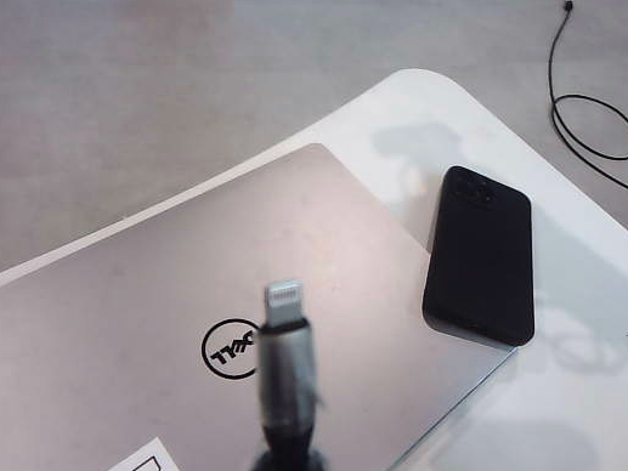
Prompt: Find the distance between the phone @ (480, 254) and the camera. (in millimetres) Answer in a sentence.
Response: The phone @ (480, 254) has a depth from the camera of 418 mm.

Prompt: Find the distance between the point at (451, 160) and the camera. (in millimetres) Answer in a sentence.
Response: The point at (451, 160) has a depth from the camera of 506 mm.

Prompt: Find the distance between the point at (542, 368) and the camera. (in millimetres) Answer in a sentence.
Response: The point at (542, 368) has a depth from the camera of 393 mm.

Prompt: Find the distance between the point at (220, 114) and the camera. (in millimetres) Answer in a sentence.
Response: The point at (220, 114) has a depth from the camera of 1459 mm.

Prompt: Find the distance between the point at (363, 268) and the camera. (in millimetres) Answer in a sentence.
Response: The point at (363, 268) has a depth from the camera of 395 mm.

